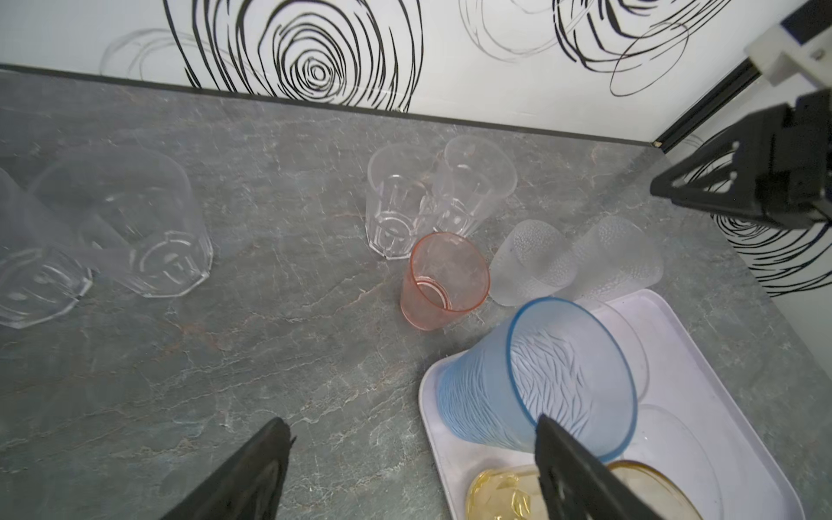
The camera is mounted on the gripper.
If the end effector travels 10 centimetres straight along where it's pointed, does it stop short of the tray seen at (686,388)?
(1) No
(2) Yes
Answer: (2)
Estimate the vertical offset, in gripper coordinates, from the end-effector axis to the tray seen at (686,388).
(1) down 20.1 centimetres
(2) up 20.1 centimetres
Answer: (1)
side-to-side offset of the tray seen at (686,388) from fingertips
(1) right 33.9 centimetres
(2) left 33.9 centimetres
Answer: (1)
